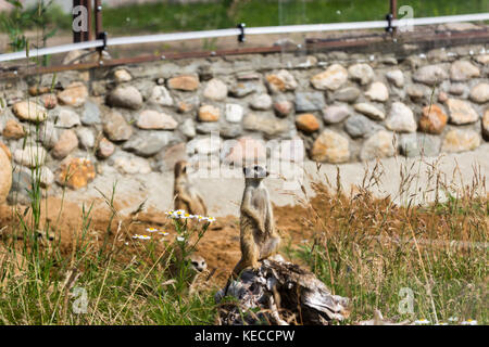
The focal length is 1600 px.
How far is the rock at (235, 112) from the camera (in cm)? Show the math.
Endpoints: (224, 113), (244, 113)
Real size ~ 18.1 cm
Apparent size = 244 - 224 = 20 px
Distance = focal length * real size / apparent size = 1600 * 18.1 / 20 = 1448.0 cm
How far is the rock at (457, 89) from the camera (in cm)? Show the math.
Endpoints: (448, 89), (467, 89)
Real size ~ 19.6 cm
Apparent size = 467 - 448 = 19 px
Distance = focal length * real size / apparent size = 1600 * 19.6 / 19 = 1650.5 cm
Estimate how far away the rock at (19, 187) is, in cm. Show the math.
Endpoints: (19, 170), (19, 204)
Real size ~ 28.1 cm
Apparent size = 204 - 170 = 34 px
Distance = focal length * real size / apparent size = 1600 * 28.1 / 34 = 1322.4 cm
